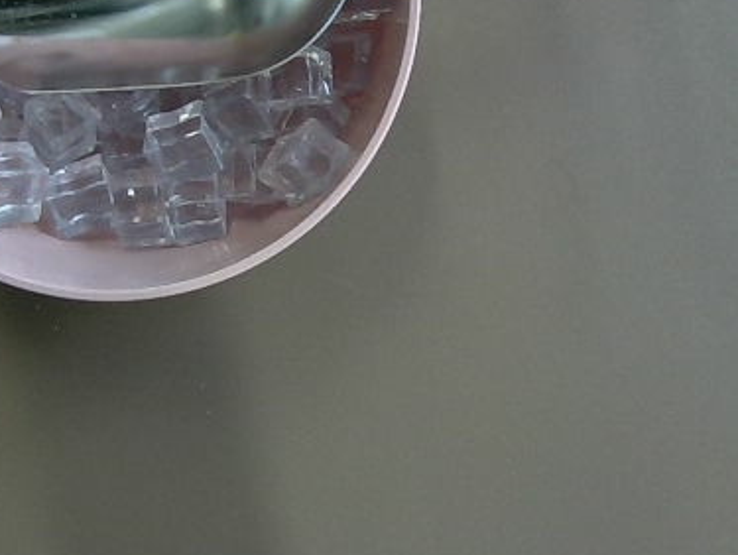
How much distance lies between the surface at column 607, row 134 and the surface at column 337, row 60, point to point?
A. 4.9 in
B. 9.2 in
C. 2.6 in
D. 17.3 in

A. 4.9 in

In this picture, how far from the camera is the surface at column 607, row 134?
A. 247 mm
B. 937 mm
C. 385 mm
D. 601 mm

C. 385 mm

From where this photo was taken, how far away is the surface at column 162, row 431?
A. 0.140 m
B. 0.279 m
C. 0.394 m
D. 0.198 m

C. 0.394 m

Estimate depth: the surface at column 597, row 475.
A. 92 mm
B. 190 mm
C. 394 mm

C. 394 mm

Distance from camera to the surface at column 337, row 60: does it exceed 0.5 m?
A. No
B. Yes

A. No

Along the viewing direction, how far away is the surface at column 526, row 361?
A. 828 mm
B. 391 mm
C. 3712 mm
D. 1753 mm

B. 391 mm

